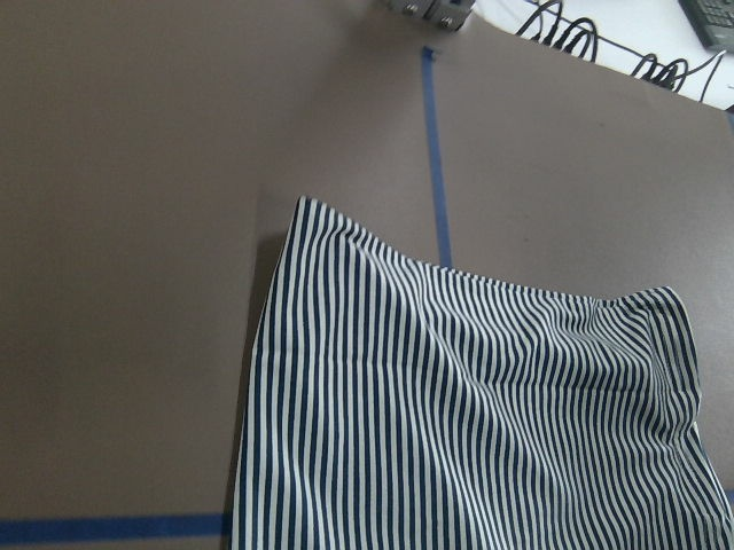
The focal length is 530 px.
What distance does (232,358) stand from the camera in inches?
11.02

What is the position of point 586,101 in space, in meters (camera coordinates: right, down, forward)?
(0.202, -0.163, 0.491)

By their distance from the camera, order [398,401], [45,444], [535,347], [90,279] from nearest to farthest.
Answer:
[45,444], [90,279], [398,401], [535,347]

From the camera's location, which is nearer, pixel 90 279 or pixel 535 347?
pixel 90 279

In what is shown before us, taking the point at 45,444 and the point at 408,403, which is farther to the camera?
the point at 408,403

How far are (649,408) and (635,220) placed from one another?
0.173m

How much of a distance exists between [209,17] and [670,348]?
39.5cm

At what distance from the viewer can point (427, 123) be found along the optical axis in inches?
15.64

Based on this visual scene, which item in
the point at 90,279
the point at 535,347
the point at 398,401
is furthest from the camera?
the point at 535,347

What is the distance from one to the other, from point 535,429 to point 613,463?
0.064 meters

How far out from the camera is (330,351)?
0.297 m

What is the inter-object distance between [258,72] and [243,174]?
3.12 inches

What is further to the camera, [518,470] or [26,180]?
[518,470]

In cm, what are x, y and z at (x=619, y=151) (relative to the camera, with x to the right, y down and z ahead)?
(23.0, -11.5, 48.5)

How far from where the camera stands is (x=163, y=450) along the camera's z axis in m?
0.251

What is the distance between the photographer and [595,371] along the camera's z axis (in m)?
0.355

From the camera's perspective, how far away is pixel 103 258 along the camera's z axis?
27.0 cm

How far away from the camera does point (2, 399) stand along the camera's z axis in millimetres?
232

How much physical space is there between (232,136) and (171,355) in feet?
0.456

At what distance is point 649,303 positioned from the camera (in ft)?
1.321

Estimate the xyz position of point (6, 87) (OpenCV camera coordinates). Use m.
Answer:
(-0.191, -0.101, 0.280)

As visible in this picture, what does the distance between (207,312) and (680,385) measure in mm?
330

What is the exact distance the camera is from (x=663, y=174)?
1.644 ft
